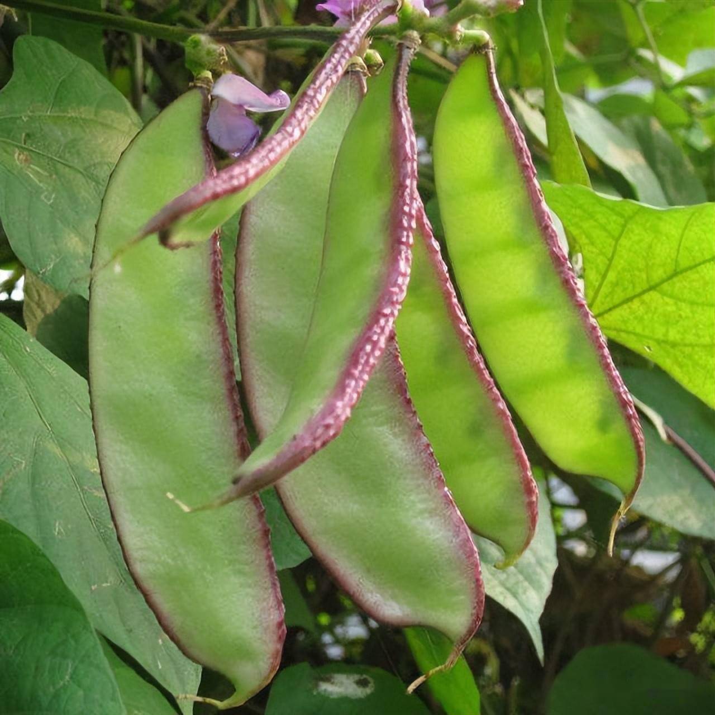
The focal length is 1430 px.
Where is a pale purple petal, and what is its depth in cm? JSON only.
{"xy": [249, 94], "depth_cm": 25.2}
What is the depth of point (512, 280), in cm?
25.8
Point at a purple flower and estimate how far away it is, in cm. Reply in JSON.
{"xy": [234, 113], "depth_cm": 25.1}
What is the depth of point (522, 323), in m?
0.261
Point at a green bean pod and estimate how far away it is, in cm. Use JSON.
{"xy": [179, 415], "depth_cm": 23.4}
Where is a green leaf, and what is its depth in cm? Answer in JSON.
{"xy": [524, 575], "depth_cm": 32.6}
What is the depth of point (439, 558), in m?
0.235
